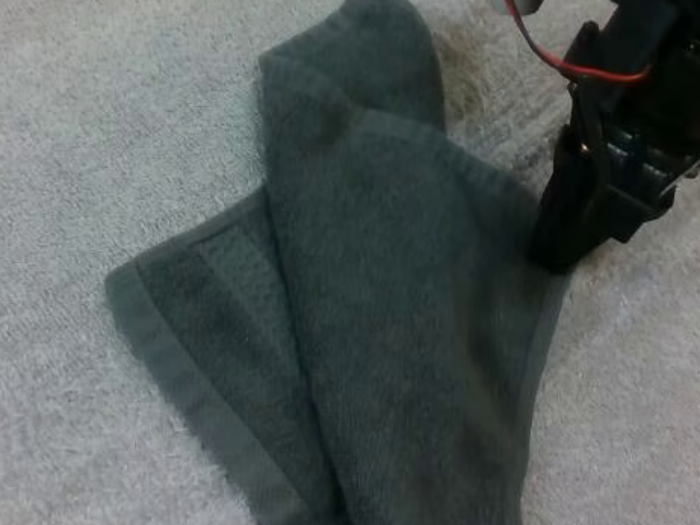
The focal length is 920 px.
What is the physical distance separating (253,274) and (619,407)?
15.4cm

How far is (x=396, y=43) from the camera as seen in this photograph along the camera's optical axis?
0.432 m

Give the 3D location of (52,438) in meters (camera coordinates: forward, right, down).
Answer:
(0.332, -0.106, 0.063)

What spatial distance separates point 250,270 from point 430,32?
0.503 feet

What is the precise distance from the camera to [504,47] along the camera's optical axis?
0.441 m

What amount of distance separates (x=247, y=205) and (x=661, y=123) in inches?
6.51

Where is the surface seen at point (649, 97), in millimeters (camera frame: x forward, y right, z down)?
(315, 102, -56)

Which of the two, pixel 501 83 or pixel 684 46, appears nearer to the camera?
pixel 684 46

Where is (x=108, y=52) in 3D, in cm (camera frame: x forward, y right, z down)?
(41.3, -10.7, -9.3)

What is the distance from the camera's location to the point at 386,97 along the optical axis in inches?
16.44

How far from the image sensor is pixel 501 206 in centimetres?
39.9

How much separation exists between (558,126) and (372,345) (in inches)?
5.75

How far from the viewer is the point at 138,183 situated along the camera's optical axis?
38.4 cm

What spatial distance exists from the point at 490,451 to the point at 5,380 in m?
0.180

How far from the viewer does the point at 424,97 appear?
0.421 metres

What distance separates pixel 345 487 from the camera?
0.327 m

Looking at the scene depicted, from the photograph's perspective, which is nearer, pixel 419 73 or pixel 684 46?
pixel 684 46

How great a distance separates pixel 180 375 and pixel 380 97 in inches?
6.21

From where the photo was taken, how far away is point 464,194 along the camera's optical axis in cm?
39.9

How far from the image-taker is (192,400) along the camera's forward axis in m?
0.341
